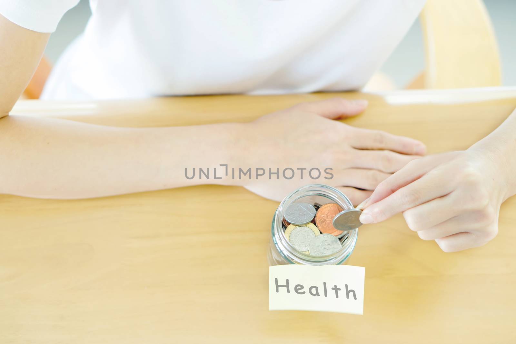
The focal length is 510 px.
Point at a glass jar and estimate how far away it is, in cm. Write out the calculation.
Position in the image: (288, 250)
Opposite edges: (278, 264), (339, 191)
Apparent span = √((339 − 278)² + (264 − 191)²) = 95 px
True span ≈ 7.3 cm
Distance = focal length × true span ÷ apparent span = 510 × 7.3 ÷ 95 = 39.2 cm
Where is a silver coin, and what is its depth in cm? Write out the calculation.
Position in the image: (324, 245)
Opposite edges: (308, 247), (340, 242)
Apparent span = √((340 − 308)² + (247 − 242)²) = 32 px
True span ≈ 2.5 cm
Distance = focal length × true span ÷ apparent span = 510 × 2.5 ÷ 32 = 39.8 cm
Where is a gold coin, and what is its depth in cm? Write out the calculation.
Position in the image: (294, 226)
Opposite edges: (285, 231), (317, 227)
Apparent span = √((317 − 285)² + (231 − 227)²) = 32 px
True span ≈ 2.5 cm
Distance = focal length × true span ÷ apparent span = 510 × 2.5 ÷ 32 = 39.8 cm
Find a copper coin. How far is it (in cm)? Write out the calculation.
Position in the image: (327, 219)
Opposite edges: (327, 233), (328, 203)
Apparent span = √((328 − 327)² + (233 − 203)²) = 30 px
True span ≈ 2.4 cm
Distance = focal length × true span ÷ apparent span = 510 × 2.4 ÷ 30 = 40.8 cm
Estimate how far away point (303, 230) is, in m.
0.39
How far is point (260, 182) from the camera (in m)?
0.43
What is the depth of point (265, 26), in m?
0.44
